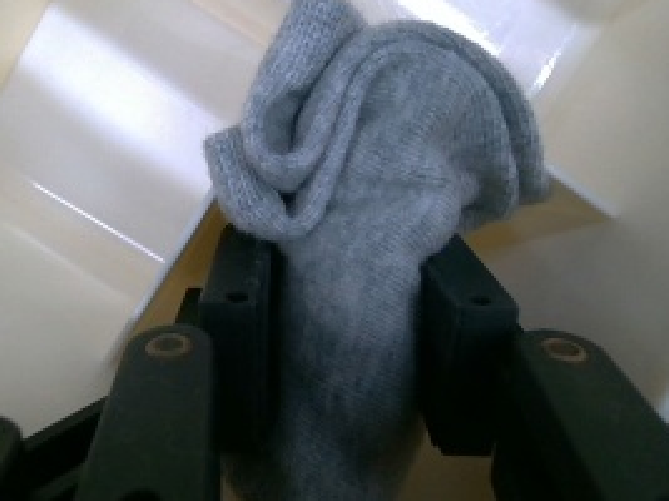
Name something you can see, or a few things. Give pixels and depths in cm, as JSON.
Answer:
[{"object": "crumpled grey sock", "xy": [379, 146], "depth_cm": 8.2}]

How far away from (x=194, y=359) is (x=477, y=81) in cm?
5.6

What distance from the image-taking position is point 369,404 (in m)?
0.079

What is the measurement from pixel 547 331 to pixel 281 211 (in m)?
0.041

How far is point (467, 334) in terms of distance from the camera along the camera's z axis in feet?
0.238

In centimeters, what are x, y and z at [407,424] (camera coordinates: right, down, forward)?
(1.0, 2.5, 8.1)

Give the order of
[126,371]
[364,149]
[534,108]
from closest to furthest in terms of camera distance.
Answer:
[126,371] → [364,149] → [534,108]

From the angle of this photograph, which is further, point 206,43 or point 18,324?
point 206,43

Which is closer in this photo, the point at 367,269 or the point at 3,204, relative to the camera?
the point at 367,269

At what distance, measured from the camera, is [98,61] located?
12.2cm

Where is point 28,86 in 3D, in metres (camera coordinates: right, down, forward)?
(-0.072, -0.039, 0.121)

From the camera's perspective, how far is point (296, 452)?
0.079 m

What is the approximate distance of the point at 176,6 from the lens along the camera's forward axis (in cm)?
12.2

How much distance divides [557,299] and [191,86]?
9.0 centimetres

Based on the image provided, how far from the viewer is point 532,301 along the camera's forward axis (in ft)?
0.331

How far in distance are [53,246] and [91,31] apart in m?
0.051

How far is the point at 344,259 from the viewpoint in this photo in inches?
3.20

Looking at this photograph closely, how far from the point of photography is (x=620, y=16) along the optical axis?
129 millimetres
